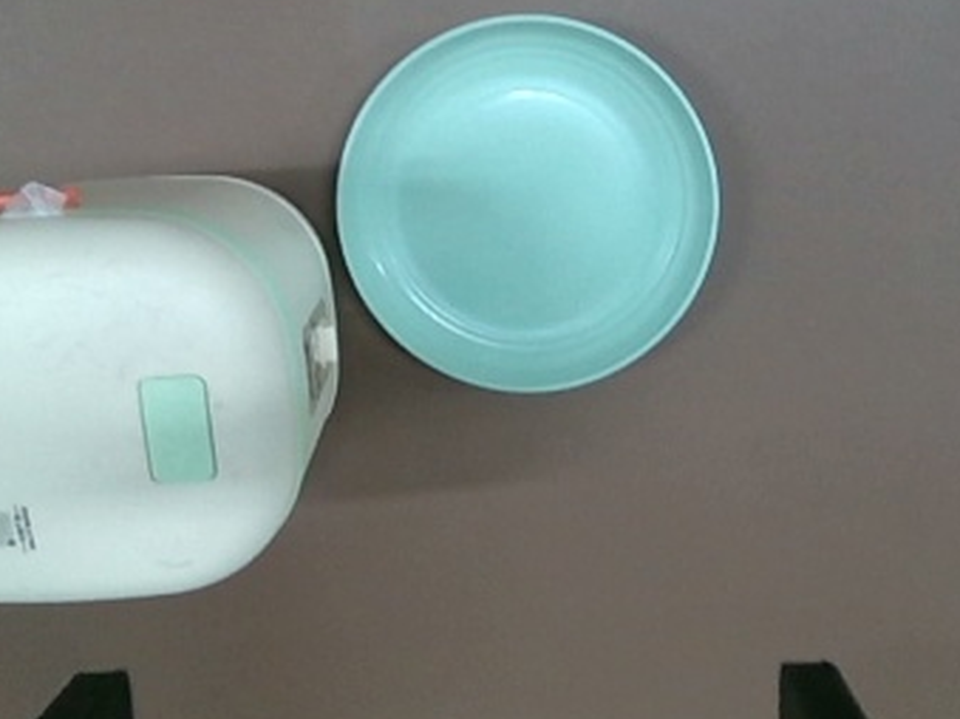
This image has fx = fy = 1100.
[request] From the wrist camera view, is the pale green button on the gripper's left side? Answer yes or no.
[reply] Yes.
[request] How far forward along the gripper's axis does the pale green button sit relative to the gripper's fingertips?
[reply] 268 millimeters.
